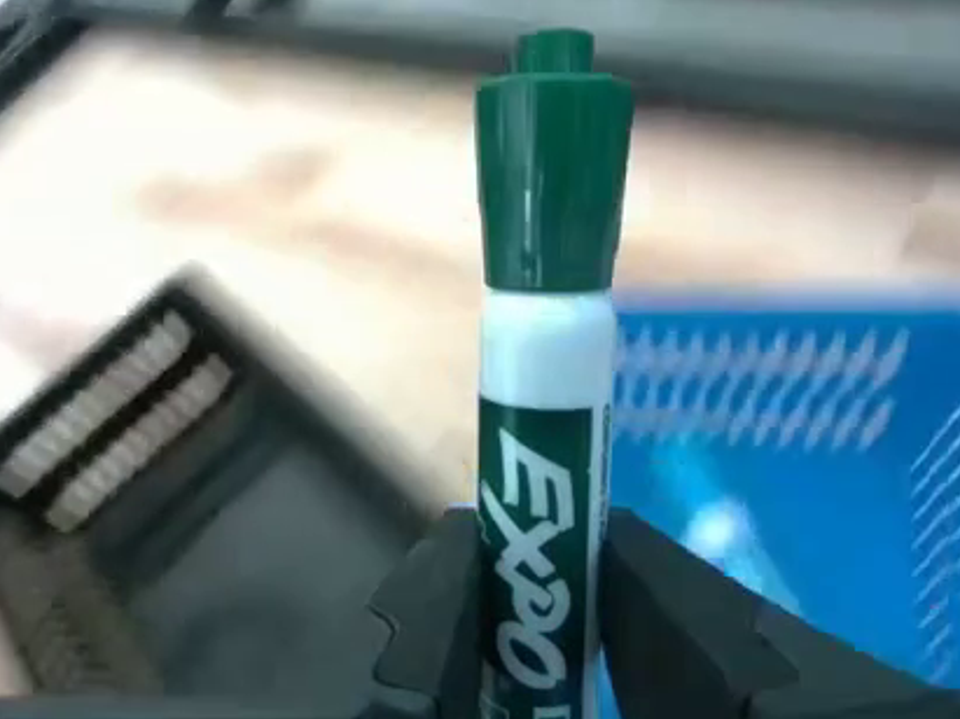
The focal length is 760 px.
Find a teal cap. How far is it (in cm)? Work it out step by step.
Position in the image: (552, 108)
Edges: (554, 31), (554, 290)
Size in the image = 290 - 31 = 259 px
True size ≈ 2.8 cm
Distance = focal length * true size / size in the image = 760 * 2.8 / 259 = 8.2 cm
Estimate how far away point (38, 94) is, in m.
0.50
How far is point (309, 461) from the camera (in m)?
0.28
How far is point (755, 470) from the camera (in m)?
0.23
